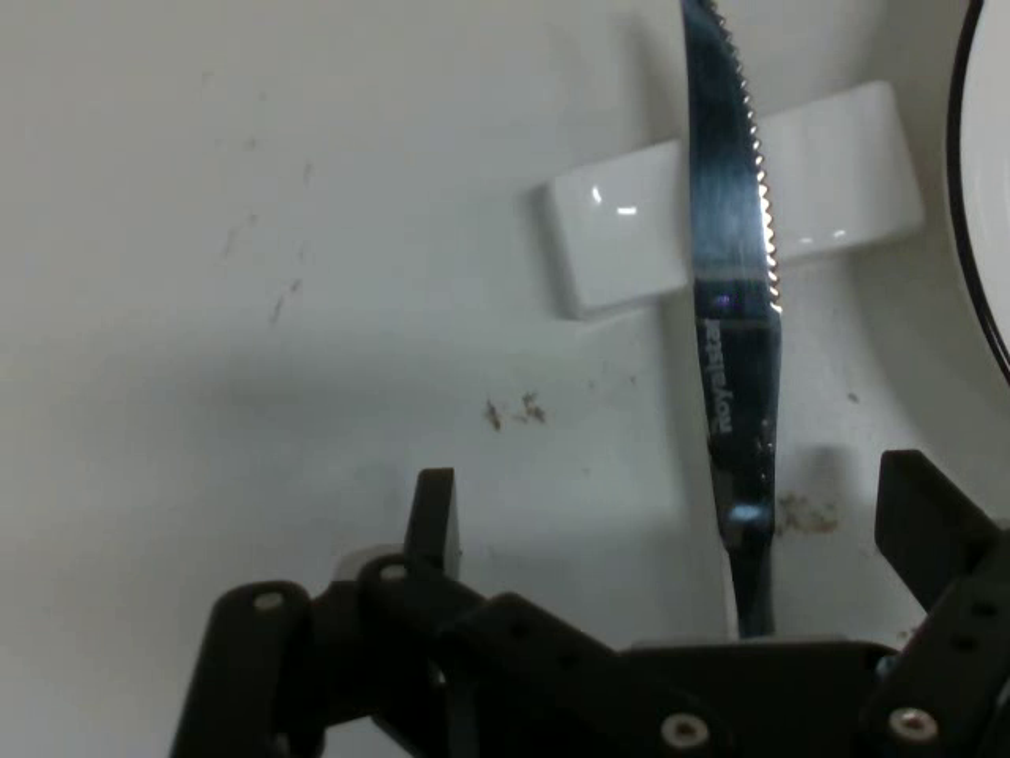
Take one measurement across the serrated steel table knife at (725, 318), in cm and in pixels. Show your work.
Actual size ≈ 1.7 cm
Edge pixels: (694, 320), (779, 315)
Apparent size = √((779 - 694)² + (320 - 315)²) = 85 px
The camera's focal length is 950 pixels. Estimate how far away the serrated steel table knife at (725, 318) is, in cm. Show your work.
Distance from the camera = focal length × actual size / apparent size = 950 × 1.7 / 85 = 19.0 cm
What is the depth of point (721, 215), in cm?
19.7
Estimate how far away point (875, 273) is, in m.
0.210
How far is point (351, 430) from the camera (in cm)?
22.2
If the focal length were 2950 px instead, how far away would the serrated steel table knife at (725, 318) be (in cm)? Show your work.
Distance from the camera = focal length × actual size / apparent size = 2950 × 1.7 / 85 = 59.0 cm
